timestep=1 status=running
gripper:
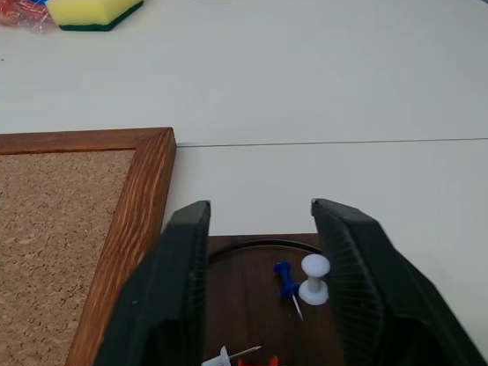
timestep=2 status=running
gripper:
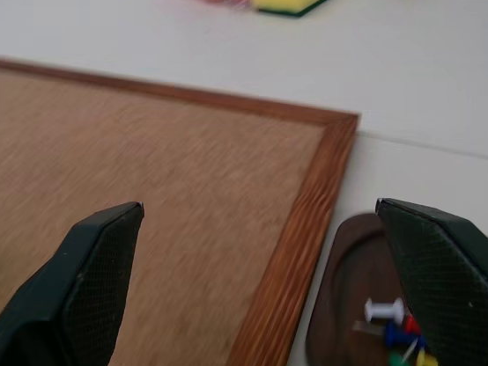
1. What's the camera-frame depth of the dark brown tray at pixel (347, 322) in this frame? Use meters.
~0.15 meters
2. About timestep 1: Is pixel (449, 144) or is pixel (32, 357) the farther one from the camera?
pixel (449, 144)
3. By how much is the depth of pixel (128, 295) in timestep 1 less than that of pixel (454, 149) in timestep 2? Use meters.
0.17 meters
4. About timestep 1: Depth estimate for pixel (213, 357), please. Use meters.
~0.12 meters
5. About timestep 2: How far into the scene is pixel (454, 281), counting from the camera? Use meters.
~0.07 meters
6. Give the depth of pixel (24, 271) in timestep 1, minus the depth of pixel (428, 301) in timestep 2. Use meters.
0.06 meters
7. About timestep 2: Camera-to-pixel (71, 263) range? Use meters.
~0.06 meters
